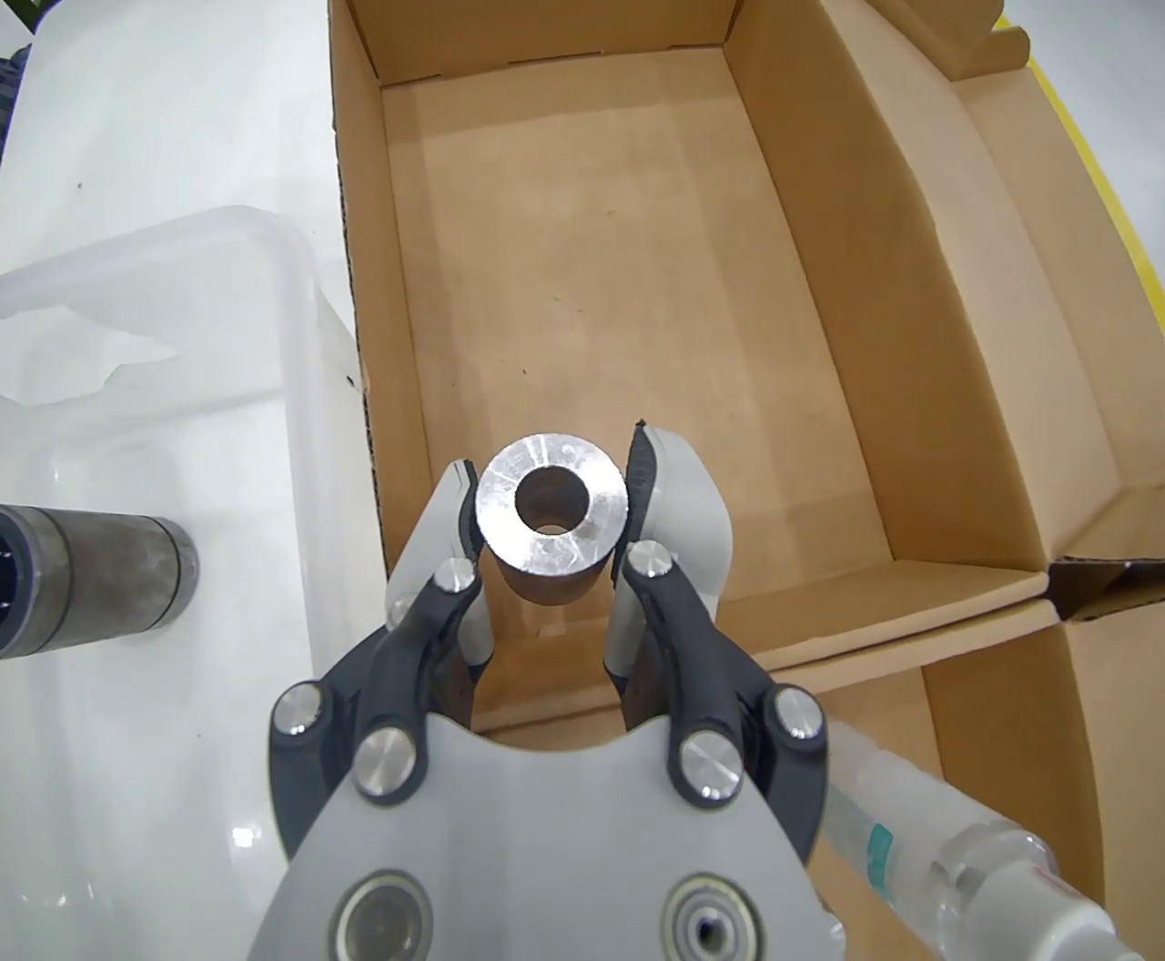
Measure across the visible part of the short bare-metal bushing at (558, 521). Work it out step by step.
Real size ≈ 3.7 cm
Edge pixels: (481, 478), (611, 550)
Size in the image = √((611 − 481)² + (550 − 478)²) = 149 px
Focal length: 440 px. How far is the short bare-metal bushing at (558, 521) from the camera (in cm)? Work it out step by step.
Depth = focal length × real size ÷ size in the image = 440 × 3.7 ÷ 149 = 10.9 cm
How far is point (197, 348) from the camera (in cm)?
16.1
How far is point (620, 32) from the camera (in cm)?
22.6
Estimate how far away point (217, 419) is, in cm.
20.5
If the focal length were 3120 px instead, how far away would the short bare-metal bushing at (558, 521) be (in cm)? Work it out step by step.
Depth = focal length × real size ÷ size in the image = 3120 × 3.7 ÷ 149 = 77.5 cm
